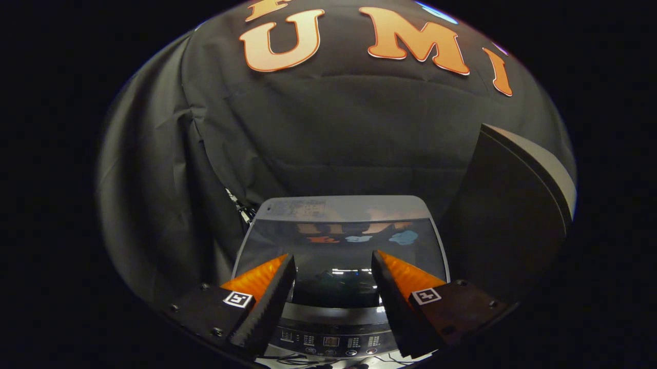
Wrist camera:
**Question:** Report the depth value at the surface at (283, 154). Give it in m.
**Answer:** About 0.529 m from the camera.

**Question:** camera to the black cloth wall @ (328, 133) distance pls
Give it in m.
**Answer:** The camera is 0.466 m from the black cloth wall @ (328, 133).

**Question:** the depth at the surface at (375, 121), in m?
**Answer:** 0.423 m.

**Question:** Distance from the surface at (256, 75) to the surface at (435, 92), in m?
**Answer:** I get 0.529 m.

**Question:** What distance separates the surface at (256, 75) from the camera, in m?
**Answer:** The surface at (256, 75) sits about 0.340 m away.

